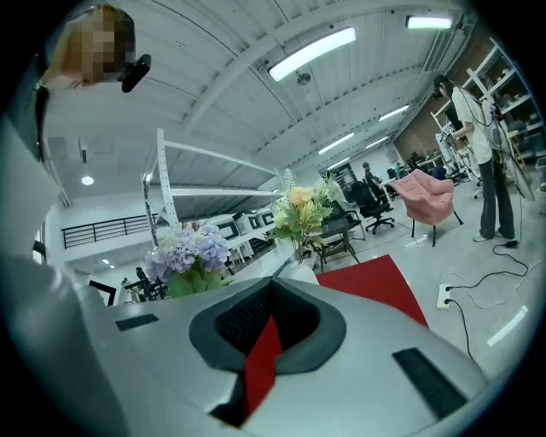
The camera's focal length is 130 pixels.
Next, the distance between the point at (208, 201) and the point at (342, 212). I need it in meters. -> Approx. 2.53 meters.
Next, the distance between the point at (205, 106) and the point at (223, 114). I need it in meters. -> Approx. 0.49 meters.
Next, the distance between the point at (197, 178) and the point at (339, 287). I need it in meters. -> Approx. 1.65 meters.
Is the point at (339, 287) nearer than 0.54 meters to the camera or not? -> Yes.
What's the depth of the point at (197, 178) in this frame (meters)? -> Approx. 1.37 meters.
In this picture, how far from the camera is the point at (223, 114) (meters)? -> Approx. 1.66 meters.
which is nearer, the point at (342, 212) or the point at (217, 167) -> The point at (217, 167).
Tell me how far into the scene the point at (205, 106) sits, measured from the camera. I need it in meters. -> Approx. 1.22 meters.
